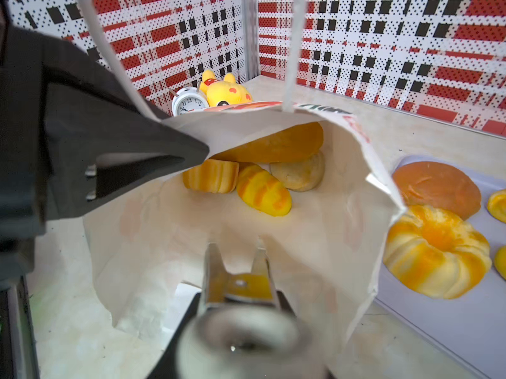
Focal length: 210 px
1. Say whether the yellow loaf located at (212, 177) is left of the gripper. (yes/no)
yes
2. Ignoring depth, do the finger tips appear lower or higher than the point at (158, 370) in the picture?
In the picture, the finger tips appear higher than the point at (158, 370).
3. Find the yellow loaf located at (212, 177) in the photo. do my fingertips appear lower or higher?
In the photo, the fingertips appear lower than the yellow loaf located at (212, 177).
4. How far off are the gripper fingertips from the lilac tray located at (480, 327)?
Around 27.0 cm, I'd say.
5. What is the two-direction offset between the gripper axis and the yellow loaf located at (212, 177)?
You'd move 2.7 cm to the left and 3.3 cm down.
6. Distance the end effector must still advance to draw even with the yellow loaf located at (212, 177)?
Approx. 20.2 cm.
